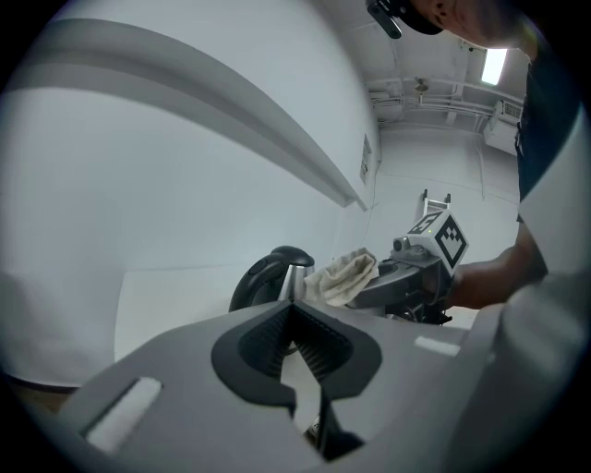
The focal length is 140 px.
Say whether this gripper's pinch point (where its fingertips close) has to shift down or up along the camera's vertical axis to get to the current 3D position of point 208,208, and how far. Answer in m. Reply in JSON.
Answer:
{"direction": "up", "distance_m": 0.156}

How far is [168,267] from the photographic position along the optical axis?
0.40 meters

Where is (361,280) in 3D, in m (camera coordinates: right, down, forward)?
(0.077, 0.052, 0.149)

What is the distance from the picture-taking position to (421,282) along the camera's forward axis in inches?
5.31

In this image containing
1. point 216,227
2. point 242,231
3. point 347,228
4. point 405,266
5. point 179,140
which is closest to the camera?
point 405,266

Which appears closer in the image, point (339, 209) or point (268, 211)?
point (268, 211)

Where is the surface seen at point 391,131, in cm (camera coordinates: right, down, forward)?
(150.9, -162.3, 161.2)

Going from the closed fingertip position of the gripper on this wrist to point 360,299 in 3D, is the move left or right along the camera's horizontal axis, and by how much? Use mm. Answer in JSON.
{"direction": "right", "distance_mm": 71}

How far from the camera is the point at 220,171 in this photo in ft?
1.52

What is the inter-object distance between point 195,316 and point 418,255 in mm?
460

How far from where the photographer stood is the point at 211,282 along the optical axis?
43.8cm

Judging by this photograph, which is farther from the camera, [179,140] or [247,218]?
[247,218]

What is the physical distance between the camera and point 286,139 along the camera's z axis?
2.096 ft

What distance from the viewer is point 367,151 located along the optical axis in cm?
144.3

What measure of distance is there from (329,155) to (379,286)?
790 mm

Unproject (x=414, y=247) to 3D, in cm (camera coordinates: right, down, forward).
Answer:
(17.5, 1.7, 16.8)

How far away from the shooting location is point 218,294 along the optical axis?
1.276 ft

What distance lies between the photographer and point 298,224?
0.93m

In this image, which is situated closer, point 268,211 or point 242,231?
point 242,231

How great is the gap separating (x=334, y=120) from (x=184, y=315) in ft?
3.72

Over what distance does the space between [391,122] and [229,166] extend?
248.0 cm

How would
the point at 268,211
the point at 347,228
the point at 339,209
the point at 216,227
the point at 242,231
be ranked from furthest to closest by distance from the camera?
the point at 347,228 > the point at 339,209 > the point at 268,211 > the point at 242,231 > the point at 216,227

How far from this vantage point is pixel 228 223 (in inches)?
21.78

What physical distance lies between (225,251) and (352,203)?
1.38m

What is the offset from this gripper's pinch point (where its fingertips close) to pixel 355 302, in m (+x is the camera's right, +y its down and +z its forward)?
(0.066, 0.028, 0.043)

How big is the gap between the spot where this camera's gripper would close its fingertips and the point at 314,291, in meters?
0.08

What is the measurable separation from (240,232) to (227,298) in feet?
1.02
